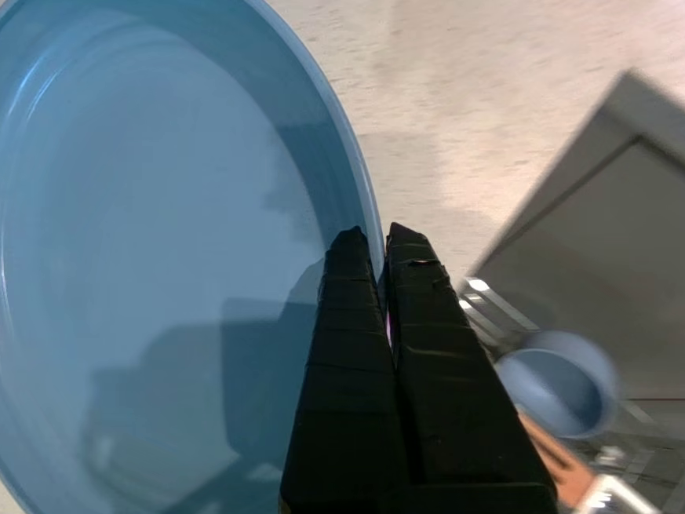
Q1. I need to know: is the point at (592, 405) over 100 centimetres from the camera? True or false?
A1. False.

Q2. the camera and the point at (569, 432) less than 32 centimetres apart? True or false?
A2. False.

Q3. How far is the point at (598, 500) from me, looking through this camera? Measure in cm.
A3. Approximately 49.7 centimetres.

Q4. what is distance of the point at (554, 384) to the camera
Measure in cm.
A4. Approximately 51.7 centimetres.

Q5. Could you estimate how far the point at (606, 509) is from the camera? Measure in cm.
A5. Approximately 49.3 centimetres.

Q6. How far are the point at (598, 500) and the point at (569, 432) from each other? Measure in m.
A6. Approximately 0.072 metres.

